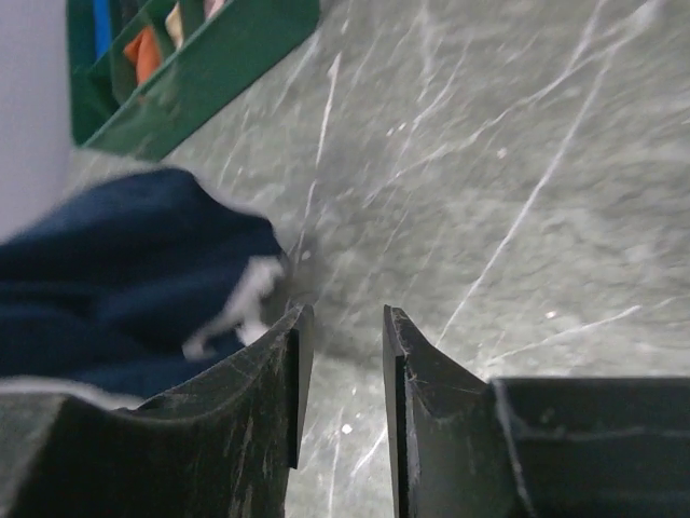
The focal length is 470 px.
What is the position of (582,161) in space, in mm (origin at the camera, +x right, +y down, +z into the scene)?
(142, -58, 271)

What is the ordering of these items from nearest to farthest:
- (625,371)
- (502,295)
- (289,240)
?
(625,371), (502,295), (289,240)

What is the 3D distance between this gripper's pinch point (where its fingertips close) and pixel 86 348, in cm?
14.2

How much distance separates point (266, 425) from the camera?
0.086 meters

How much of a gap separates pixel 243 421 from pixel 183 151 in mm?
508

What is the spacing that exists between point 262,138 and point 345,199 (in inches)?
4.93

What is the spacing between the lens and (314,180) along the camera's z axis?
403 millimetres

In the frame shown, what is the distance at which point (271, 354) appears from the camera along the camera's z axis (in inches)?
4.02

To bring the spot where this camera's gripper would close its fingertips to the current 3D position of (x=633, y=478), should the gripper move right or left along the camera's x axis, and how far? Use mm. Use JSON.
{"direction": "right", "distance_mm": 18}

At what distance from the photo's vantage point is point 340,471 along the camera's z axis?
0.350 m

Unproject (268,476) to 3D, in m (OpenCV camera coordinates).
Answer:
(-0.014, 0.040, 0.087)

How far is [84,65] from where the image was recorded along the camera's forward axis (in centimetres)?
55.4

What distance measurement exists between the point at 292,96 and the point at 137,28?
20.8 cm

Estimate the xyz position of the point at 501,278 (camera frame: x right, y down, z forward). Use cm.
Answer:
(10.0, 1.3, 29.3)

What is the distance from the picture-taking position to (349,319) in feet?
1.187

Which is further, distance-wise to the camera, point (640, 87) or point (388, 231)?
point (388, 231)

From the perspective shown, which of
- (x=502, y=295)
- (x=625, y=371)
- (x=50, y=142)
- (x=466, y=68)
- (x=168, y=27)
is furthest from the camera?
(x=50, y=142)

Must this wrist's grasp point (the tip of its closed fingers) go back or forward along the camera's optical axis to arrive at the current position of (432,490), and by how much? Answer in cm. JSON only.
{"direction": "back", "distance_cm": 8.7}

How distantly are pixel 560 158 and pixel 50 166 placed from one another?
72.1 centimetres

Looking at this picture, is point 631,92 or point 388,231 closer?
point 631,92

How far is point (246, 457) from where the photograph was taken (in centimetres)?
7.2

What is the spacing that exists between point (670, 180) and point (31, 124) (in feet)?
2.569

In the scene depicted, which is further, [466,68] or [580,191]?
[466,68]

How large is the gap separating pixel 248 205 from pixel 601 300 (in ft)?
1.036

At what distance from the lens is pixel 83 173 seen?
0.682 metres

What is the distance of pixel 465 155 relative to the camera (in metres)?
0.319

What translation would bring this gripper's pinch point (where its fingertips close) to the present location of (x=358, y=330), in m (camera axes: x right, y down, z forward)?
(0.009, 0.036, 0.206)
